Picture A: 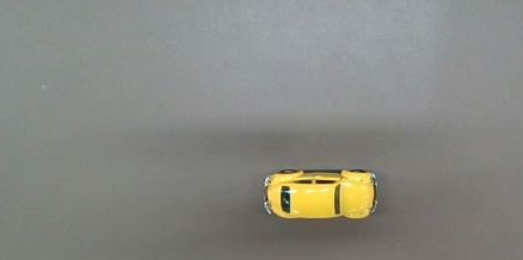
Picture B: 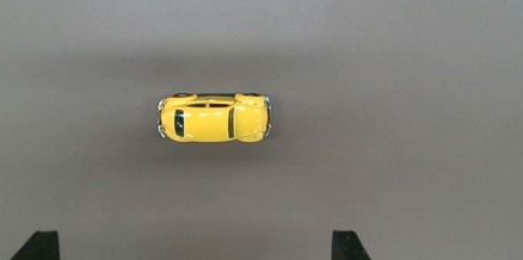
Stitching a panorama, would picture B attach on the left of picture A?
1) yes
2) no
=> 2)
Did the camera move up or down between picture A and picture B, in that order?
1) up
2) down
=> 2)
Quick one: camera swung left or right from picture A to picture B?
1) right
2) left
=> 1)
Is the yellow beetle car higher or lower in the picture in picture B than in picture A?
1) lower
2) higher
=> 2)
